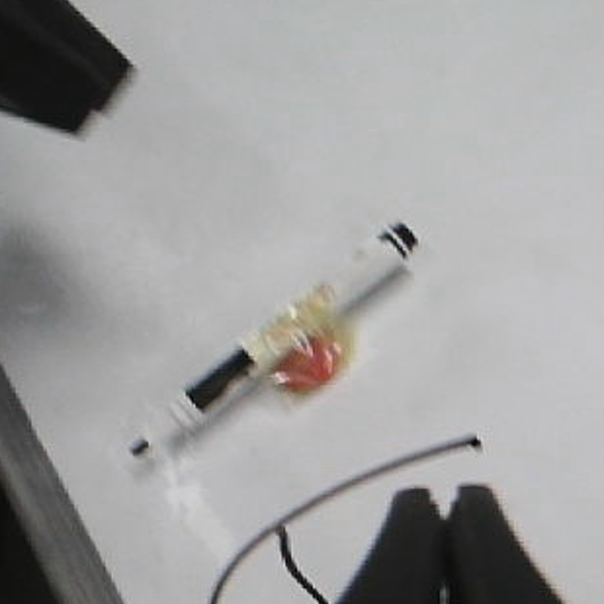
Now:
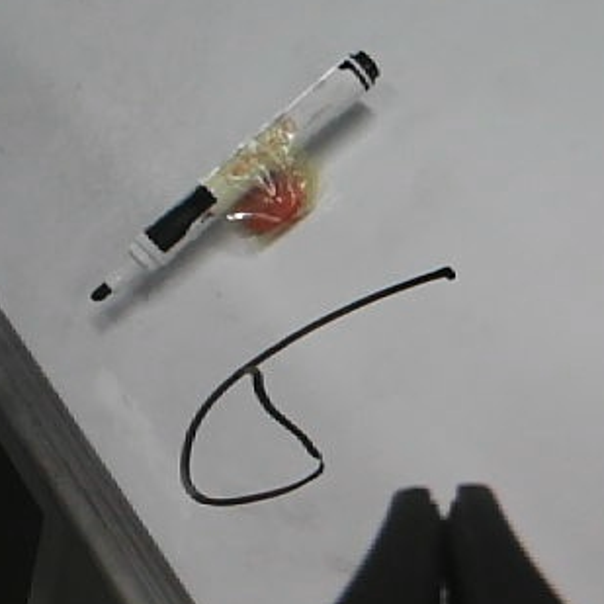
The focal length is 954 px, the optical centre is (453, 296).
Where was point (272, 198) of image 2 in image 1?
[309, 361]
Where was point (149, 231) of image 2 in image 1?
[189, 392]
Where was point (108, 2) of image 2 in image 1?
[167, 151]
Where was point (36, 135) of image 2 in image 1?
[92, 279]
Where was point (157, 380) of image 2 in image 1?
[189, 535]
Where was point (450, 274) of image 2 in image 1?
[476, 443]
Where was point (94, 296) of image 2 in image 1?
[135, 450]
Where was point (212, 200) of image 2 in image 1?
[251, 363]
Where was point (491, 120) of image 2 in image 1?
[519, 292]
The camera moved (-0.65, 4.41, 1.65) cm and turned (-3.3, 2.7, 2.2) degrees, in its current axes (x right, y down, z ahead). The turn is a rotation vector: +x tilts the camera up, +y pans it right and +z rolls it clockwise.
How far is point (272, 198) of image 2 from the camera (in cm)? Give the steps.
Same point in image 1: (309, 361)
Lens distortion: small
Without the rotation = (309, 361) rotated by (3.3, -2.7, -2.2) degrees = (265, 313)
Disparity in y = 313 - 198 = 115 px
Pixels from centre = 313 - 296 = 17 px
Depth = (focal length * move down - pixels from centre * move ahead) / disparity = (954 * 4.41 - 17 * 1.65) / 115 = (4207.14 - 28.05) / 115 = 4179.09 / 115 = 36.3 cm
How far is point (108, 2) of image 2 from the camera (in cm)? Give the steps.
Same point in image 1: (167, 151)
Lens distortion: small
Without the rotation = (167, 151) rotated by (3.3, -2.7, -2.2) degrees = (107, 104)
Disparity in y = 104 - 2 = 102 px
Pixels from centre = 104 - 296 = -192 px
Depth = (focal length * move down - pixels from centre * move ahead) / disparity = (954 * 4.41 - (-192) * 1.65) / 102 = (4207.14 - (-316.8)) / 102 = 4523.94 / 102 = 44.4 cm
